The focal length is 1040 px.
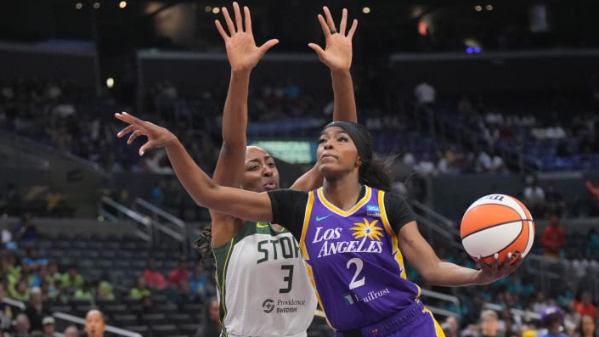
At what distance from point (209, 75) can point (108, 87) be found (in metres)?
3.22

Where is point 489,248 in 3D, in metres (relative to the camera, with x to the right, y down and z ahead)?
(0.88, 0.37, 4.78)

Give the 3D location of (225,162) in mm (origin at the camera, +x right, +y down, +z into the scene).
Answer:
(-401, -32, 5637)

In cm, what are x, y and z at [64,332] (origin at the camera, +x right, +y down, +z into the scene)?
(-321, 223, 1415)

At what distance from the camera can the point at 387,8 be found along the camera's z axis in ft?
120

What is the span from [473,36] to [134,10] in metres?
12.1

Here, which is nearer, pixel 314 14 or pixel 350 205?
pixel 350 205

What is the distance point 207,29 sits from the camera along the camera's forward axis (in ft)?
117

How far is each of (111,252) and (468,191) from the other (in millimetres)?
10395

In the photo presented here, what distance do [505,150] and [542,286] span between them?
308 inches

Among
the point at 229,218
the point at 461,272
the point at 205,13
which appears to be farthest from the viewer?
the point at 205,13

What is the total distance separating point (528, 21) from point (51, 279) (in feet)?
84.7

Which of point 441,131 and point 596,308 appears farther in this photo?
point 441,131

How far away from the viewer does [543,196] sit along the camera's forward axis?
25.3 m

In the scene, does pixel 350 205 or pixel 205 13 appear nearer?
pixel 350 205

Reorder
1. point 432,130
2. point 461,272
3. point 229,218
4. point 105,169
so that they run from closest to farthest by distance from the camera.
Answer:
1. point 461,272
2. point 229,218
3. point 105,169
4. point 432,130

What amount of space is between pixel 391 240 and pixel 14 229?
15560 mm

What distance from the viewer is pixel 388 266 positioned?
16.5 ft

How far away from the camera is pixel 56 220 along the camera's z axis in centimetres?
2164

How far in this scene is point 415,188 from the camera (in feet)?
81.7

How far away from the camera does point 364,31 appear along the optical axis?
36.0m

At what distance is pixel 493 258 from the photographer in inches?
185

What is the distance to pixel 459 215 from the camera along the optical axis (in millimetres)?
25842
